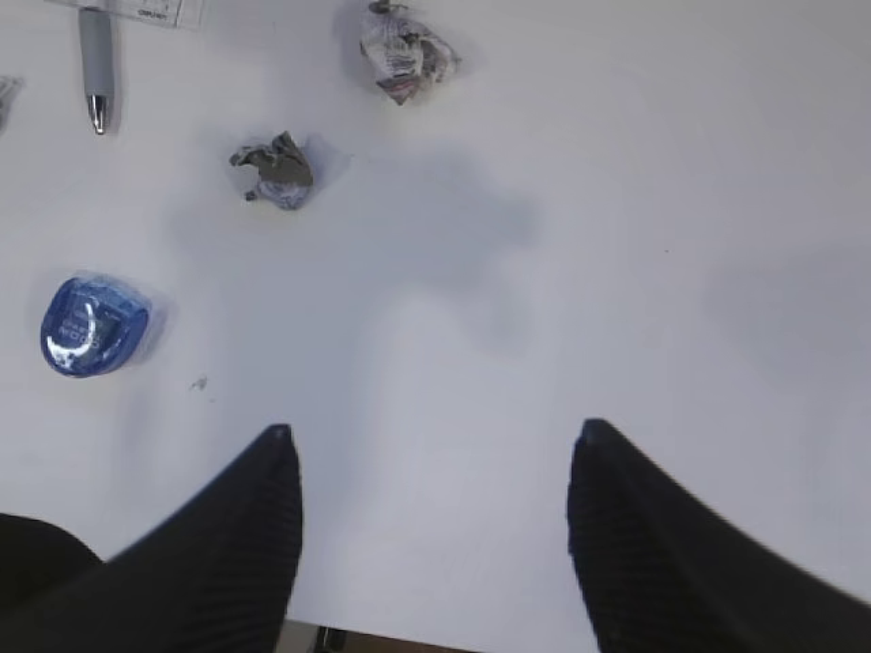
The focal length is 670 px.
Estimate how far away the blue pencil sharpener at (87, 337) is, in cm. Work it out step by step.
Actual size ≈ 4.7 cm
Opposite edges: (68, 376), (116, 280)
Apparent size = √((116 − 68)² + (376 − 280)²) = 107 px
Depth = focal length × actual size / apparent size = 670 × 4.7 / 107 = 29.4 cm
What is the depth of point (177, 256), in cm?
30.9
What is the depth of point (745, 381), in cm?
32.0
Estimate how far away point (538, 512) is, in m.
0.314
